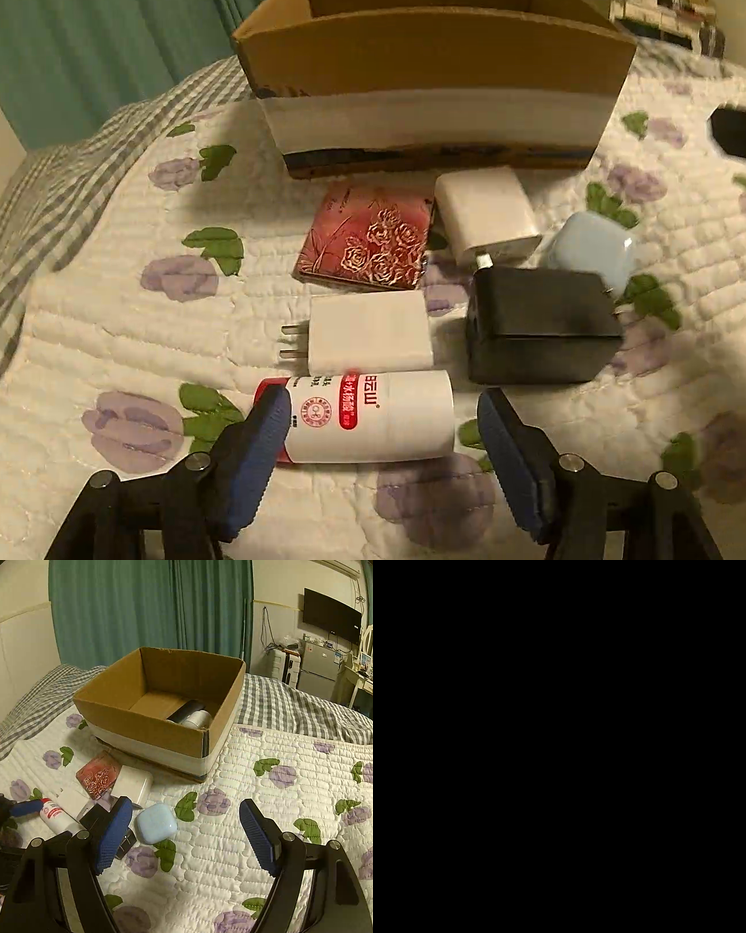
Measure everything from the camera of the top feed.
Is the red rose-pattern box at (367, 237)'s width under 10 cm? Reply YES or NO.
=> YES
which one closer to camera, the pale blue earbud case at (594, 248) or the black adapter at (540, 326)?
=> black adapter
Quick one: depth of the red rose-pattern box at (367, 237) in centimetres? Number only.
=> 19.4
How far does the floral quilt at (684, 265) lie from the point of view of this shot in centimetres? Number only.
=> 15.7
